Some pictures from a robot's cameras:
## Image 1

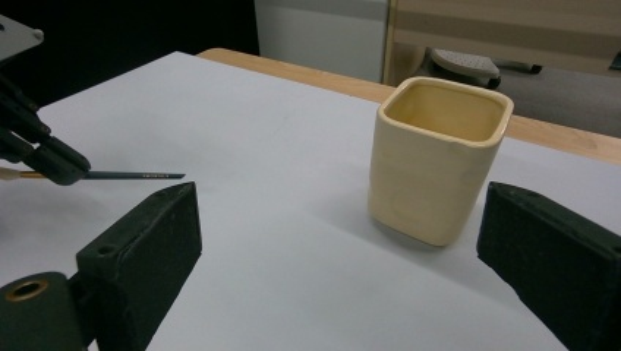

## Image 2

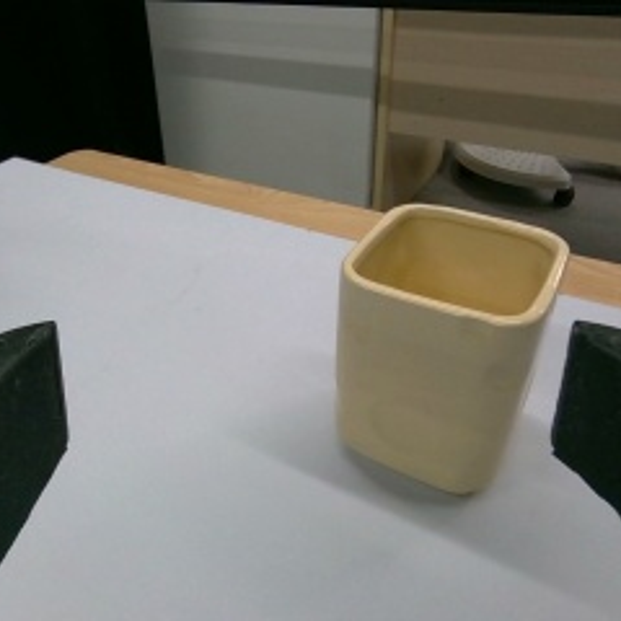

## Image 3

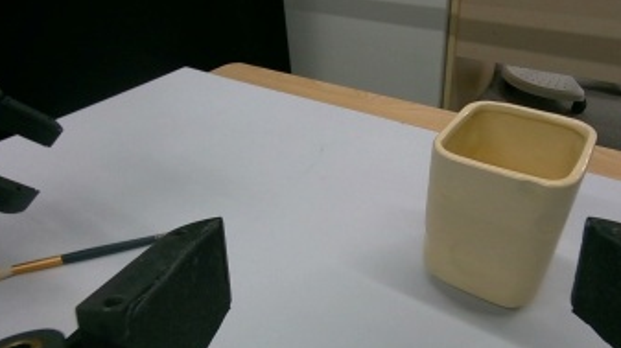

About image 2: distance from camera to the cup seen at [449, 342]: 212 mm.
